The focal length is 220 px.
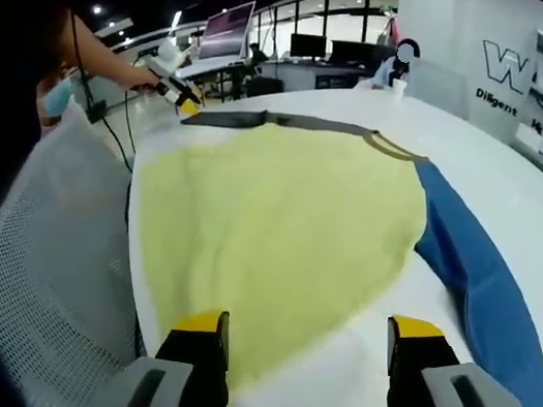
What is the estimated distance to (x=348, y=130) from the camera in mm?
398

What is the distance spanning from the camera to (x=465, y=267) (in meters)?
0.137

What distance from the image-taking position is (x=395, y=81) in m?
0.771

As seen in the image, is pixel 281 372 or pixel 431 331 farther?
pixel 281 372

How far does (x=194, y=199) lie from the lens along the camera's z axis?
25.2 centimetres

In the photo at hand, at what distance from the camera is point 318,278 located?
0.164 meters

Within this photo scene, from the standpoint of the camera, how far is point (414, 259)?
0.168m

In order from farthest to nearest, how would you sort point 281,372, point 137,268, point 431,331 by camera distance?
1. point 137,268
2. point 281,372
3. point 431,331

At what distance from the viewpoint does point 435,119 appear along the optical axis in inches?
21.99

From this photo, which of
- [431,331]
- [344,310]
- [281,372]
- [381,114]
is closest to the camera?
[431,331]

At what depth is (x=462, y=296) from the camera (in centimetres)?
12.6

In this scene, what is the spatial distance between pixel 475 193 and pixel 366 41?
3.896m

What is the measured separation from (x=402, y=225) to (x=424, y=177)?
13.1 centimetres

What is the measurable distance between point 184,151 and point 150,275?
24.9cm

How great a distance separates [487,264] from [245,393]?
260 mm

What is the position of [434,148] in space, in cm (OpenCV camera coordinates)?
(34.1, -12.6, 36.1)

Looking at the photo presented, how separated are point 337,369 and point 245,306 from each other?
8.0 cm

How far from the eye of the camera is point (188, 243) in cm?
20.1

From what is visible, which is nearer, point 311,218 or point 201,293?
point 201,293

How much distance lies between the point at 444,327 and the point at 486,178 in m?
0.370

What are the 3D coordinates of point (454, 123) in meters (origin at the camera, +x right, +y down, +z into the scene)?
(0.667, -0.321, 0.566)

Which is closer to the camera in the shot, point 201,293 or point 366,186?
point 201,293

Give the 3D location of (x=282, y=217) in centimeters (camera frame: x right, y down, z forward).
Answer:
(1.1, 1.4, 22.0)
